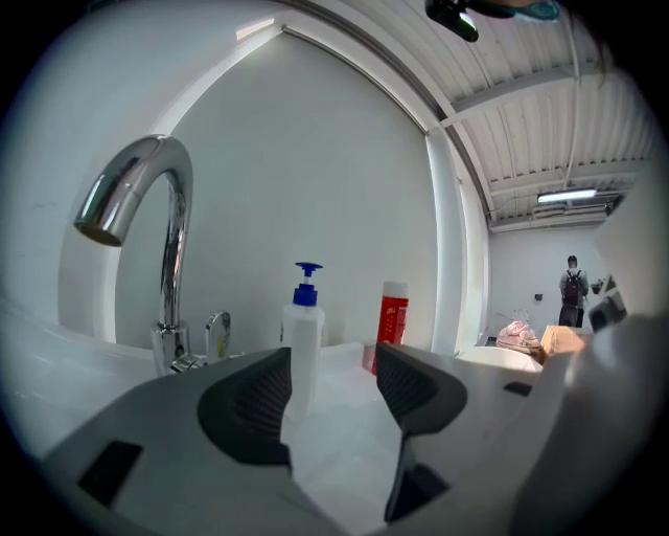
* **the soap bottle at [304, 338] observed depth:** 6 inches
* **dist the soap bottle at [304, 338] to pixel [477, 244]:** 94 inches
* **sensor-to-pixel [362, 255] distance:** 23 inches
